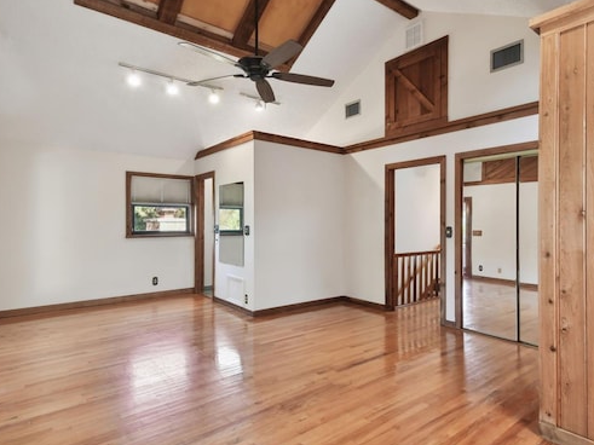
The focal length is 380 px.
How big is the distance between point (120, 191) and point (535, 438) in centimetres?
626

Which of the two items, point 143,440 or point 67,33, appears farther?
point 67,33

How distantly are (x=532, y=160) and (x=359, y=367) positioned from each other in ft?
9.66

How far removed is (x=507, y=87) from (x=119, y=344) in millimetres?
5213

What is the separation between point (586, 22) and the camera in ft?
6.66

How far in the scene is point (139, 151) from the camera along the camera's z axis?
6.43 metres

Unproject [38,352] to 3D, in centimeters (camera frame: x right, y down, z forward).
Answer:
(-261, 132, 411)

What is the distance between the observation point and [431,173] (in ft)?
23.5

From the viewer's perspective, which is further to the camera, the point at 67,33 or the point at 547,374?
the point at 67,33

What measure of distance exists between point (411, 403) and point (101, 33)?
4871 millimetres

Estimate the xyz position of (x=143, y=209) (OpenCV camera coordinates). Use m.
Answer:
(-2.57, -0.22, 6.63)

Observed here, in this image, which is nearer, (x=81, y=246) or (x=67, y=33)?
(x=67, y=33)

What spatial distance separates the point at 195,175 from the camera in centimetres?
703

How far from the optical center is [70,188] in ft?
19.7

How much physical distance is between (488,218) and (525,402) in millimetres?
2675

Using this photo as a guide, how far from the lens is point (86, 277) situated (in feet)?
20.1

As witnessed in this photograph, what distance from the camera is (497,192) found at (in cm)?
449

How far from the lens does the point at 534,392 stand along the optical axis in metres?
2.82

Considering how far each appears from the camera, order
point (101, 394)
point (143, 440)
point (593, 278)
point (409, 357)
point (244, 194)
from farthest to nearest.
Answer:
point (244, 194), point (409, 357), point (101, 394), point (143, 440), point (593, 278)

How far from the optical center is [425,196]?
7.12m

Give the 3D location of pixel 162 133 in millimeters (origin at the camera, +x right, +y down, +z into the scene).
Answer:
(-2127, -1431, 6239)

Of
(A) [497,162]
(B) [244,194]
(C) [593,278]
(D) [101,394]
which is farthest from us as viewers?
(B) [244,194]

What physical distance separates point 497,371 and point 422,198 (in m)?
4.28
